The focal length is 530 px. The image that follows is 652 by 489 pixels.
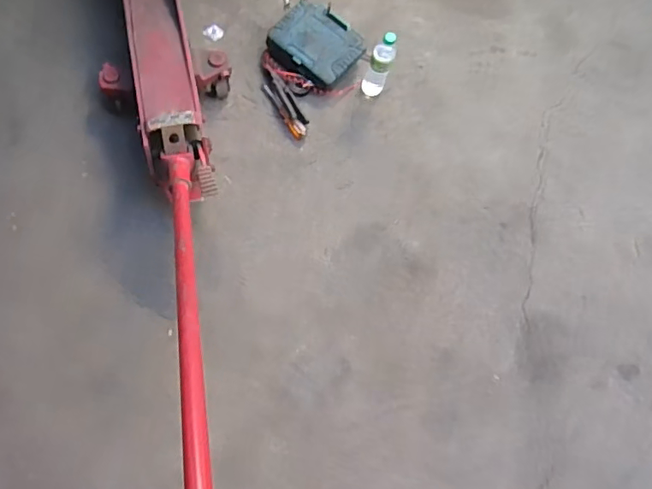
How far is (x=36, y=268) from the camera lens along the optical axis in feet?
3.93

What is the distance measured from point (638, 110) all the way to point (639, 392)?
2.461 feet

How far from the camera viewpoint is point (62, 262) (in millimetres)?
1205

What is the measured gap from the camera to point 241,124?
1.40m

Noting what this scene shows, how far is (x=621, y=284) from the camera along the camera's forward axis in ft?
4.53

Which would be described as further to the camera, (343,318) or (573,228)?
(573,228)

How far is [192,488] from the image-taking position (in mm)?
613

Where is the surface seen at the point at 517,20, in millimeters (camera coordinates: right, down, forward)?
(550, -656, 1598)

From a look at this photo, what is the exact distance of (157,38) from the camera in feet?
4.11

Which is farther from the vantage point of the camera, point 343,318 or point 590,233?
point 590,233

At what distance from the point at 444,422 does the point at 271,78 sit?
959 millimetres

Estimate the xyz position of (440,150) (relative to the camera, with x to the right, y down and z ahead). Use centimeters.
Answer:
(28.6, -24.5, 139.7)

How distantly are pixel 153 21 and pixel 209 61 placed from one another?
0.537ft

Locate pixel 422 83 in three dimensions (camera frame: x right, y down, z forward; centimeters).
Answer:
(26.0, -45.0, 150.0)

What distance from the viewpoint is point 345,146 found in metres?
1.41

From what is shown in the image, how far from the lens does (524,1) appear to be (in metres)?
1.61

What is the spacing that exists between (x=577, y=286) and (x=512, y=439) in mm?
404

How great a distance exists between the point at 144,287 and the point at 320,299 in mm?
411

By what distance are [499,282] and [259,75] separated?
82.2 cm

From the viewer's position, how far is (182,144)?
1.18m

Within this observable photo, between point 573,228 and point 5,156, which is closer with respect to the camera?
point 5,156
